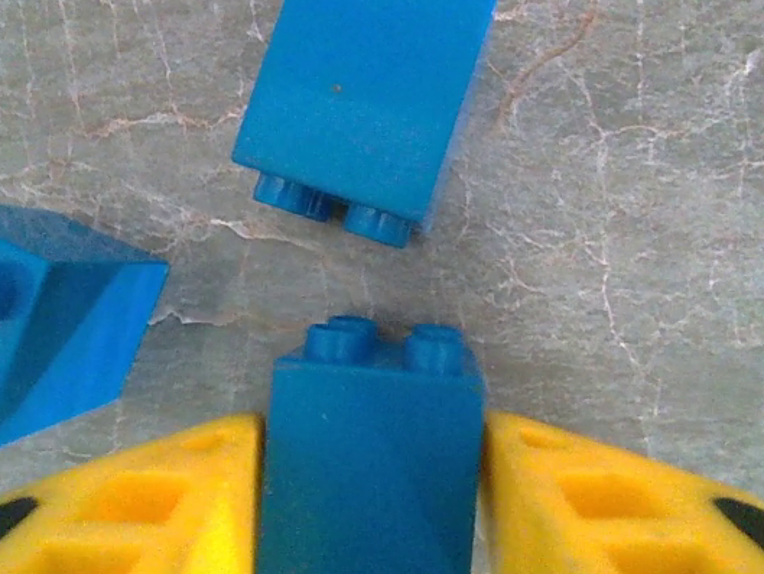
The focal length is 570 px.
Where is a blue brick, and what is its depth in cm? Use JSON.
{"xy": [357, 101], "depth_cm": 8.6}
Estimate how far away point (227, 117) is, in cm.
12.2
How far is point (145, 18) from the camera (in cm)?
12.6
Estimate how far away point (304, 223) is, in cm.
11.8
